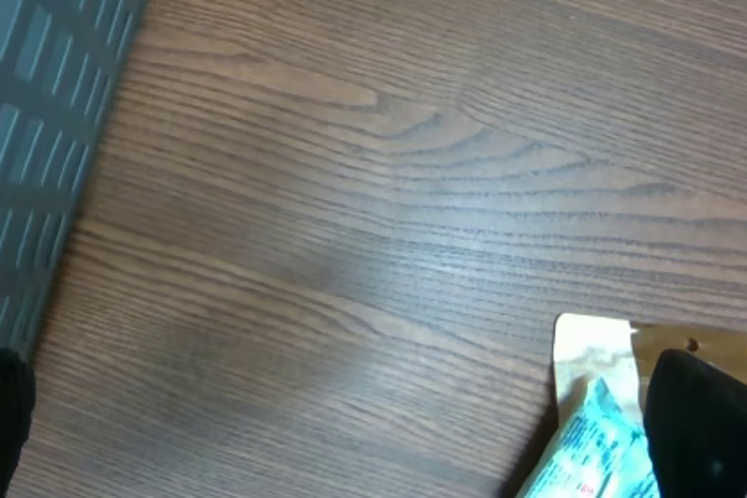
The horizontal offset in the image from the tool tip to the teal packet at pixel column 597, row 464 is 5 in right.
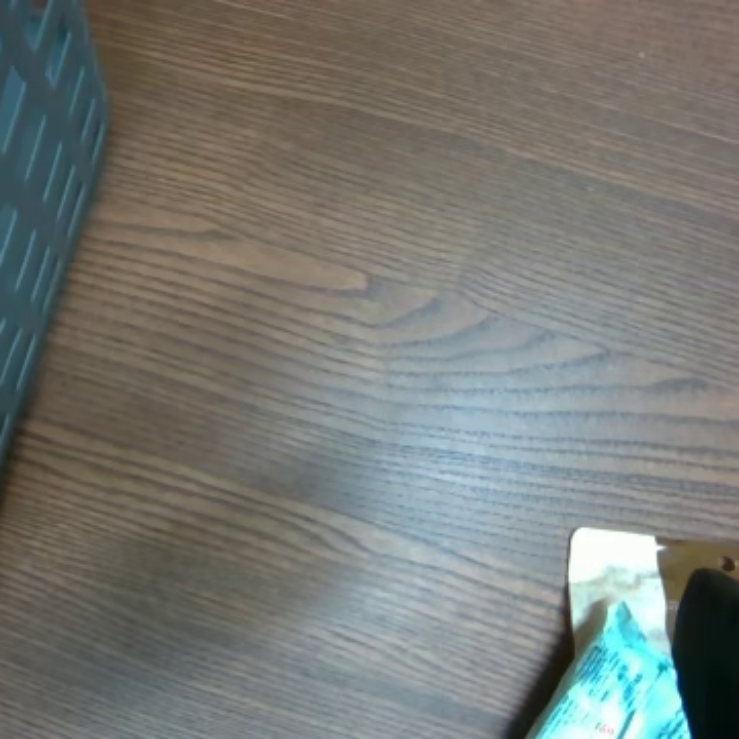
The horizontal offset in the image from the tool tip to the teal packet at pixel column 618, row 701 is 5 in right.
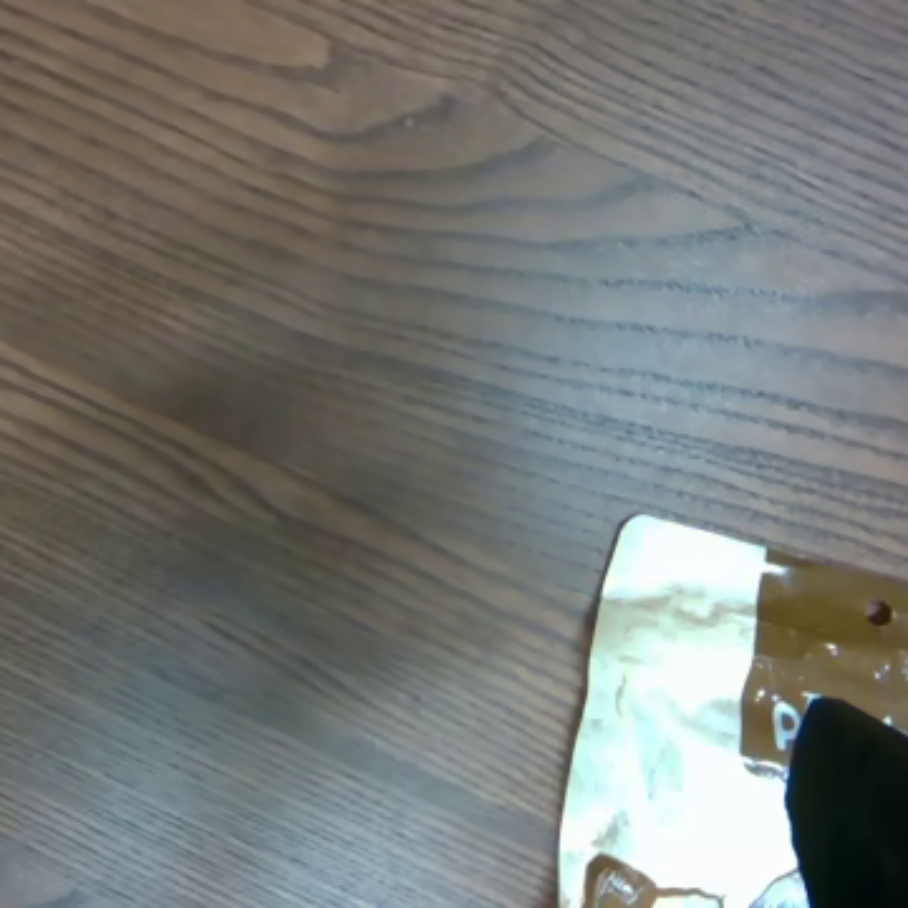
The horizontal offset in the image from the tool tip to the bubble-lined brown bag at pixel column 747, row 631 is 5 in right.
